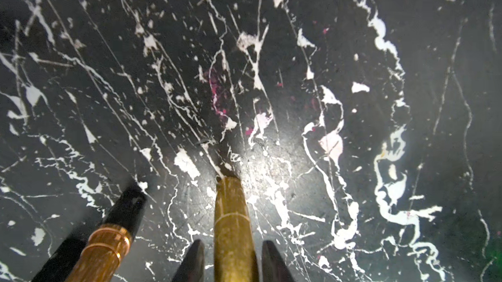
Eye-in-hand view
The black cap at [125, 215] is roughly 1.7cm across.
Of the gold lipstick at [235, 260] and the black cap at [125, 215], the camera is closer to the gold lipstick.
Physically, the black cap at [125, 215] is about 2.5cm in length.
